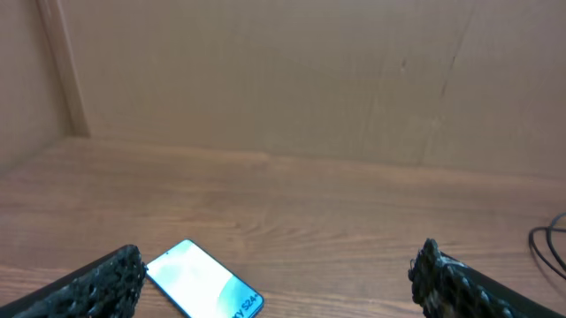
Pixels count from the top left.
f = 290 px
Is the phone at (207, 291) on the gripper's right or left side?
left
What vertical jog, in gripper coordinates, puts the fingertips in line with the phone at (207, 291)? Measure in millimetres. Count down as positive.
231
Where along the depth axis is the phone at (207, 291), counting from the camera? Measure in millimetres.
354
